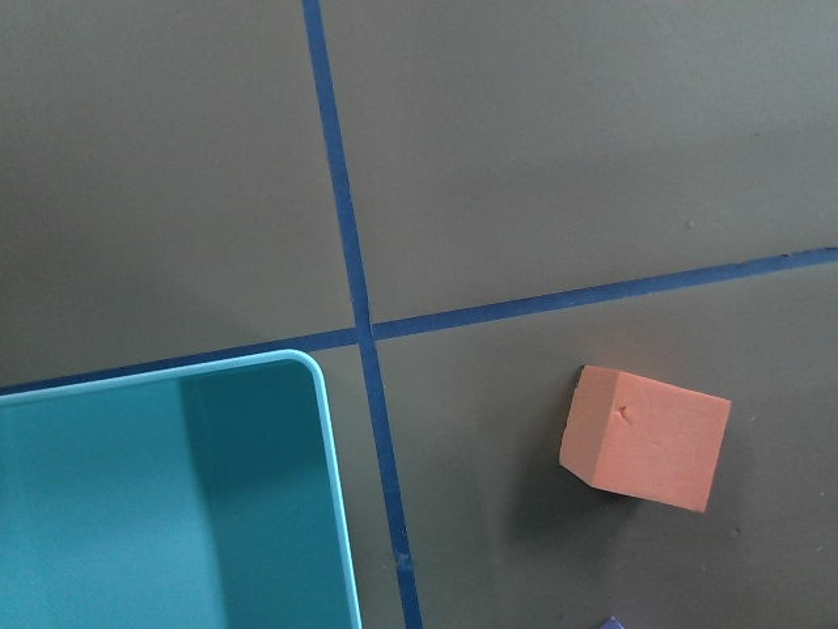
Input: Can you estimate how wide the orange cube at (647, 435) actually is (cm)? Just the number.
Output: 8.2
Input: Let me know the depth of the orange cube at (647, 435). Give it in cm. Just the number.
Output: 31.2
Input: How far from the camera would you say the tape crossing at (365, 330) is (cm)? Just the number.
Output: 35.8
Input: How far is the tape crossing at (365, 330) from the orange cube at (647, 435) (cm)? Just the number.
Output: 16.4
